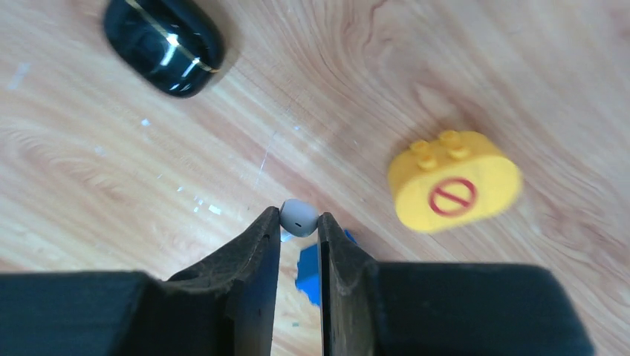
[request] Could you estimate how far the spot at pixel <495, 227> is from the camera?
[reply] It's roughly 213 mm from the lens.
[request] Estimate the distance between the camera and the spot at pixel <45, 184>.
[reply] Depth: 215 mm.
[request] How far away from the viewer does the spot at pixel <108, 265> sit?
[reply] That's 253 mm.
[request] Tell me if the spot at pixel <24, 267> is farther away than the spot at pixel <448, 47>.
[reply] yes
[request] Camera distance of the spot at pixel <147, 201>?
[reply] The camera is 218 mm from the spot at pixel <147, 201>.
